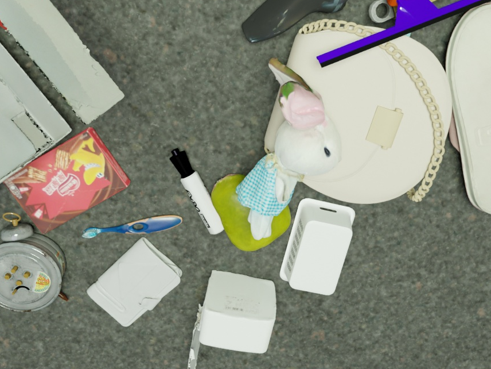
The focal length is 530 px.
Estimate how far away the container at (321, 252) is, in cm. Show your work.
Endpoints: (330, 203), (305, 291)
Actual size ≈ 12.6 cm
Size in the image = √((330 - 305)² + (291 - 203)²) = 91 px
Depth = focal length × actual size / size in the image = 530 × 12.6 / 91 = 73.4 cm
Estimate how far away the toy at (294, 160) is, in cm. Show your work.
Endpoints: (300, 76), (258, 240)
Actual size ≈ 18.8 cm
Size in the image = √((300 - 258)² + (240 - 76)²) = 169 px
Depth = focal length × actual size / size in the image = 530 × 18.8 / 169 = 59.0 cm
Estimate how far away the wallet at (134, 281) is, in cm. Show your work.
Endpoints: (106, 312), (164, 255)
Actual size ≈ 11.3 cm
Size in the image = √((164 - 106)² + (312 - 255)²) = 81 px
Depth = focal length × actual size / size in the image = 530 × 11.3 / 81 = 73.9 cm
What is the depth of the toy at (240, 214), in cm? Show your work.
Endpoints: (215, 183), (284, 232)
Actual size ≈ 11.3 cm
Size in the image = √((284 - 215)² + (232 - 183)²) = 85 px
Depth = focal length × actual size / size in the image = 530 × 11.3 / 85 = 70.5 cm
